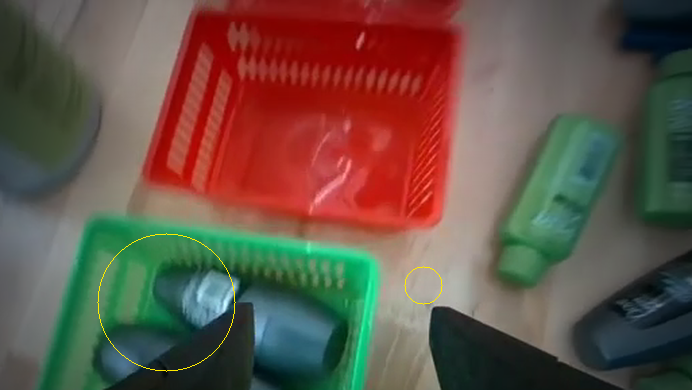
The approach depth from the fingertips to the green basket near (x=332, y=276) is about 10.6 centimetres.
